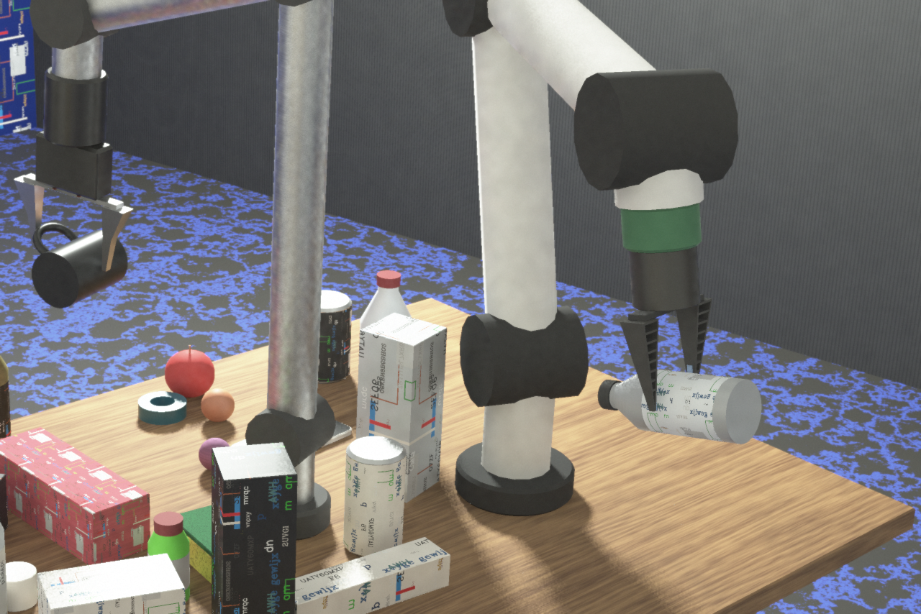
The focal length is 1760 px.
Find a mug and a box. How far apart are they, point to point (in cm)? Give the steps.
Mug: at (73, 267), depth: about 197.0 cm
Box: at (73, 498), depth: about 189.2 cm
Difference in the image plane: about 25.2 cm
Depth difference = 197.0 - 189.2 = 7.8 cm
Total distance = sqrt(difference in the image plane^2 + depth difference^2) = sqrt(25.2^2 + 7.8^2) = 26.4 cm
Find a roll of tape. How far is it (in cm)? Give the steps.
Location: (162, 408)
Edge pixels: (138, 408), (186, 408)
Apparent size = 186 - 138 = 48 px
Actual size: about 6.0 cm
Depth = focal length * actual size / apparent size = 1760 * 6.0 / 48 = 220.0 cm
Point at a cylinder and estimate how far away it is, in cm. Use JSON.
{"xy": [21, 586], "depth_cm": 179.2}
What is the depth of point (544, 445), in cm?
205.9
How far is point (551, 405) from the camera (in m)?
2.05
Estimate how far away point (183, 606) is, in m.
1.71
